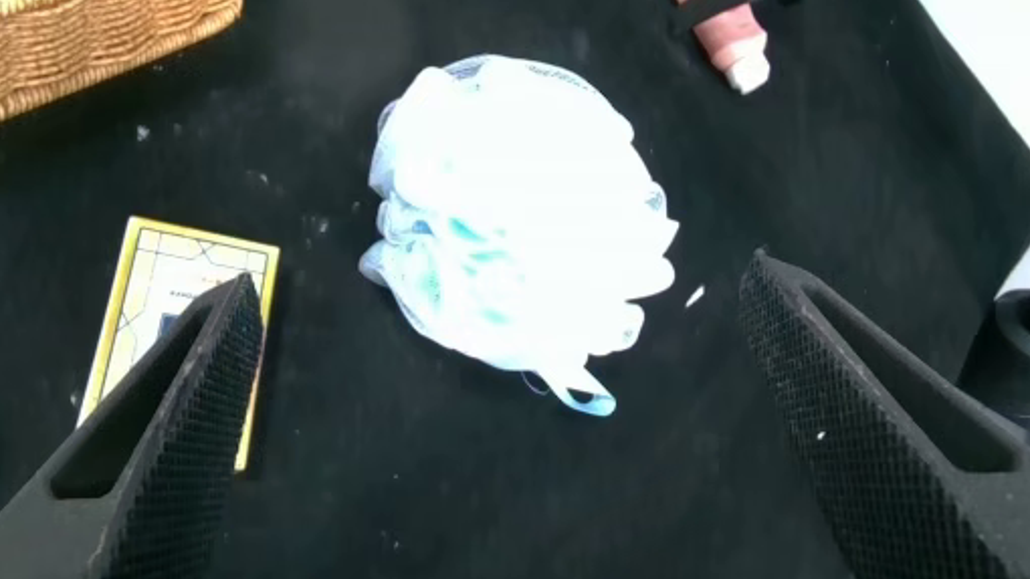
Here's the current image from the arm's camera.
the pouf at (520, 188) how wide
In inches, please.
5.9 inches.

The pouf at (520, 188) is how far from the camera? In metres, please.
0.260 metres.

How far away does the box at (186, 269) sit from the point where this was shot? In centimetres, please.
27.2 centimetres.

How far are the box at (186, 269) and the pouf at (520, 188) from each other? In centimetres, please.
14.2 centimetres.

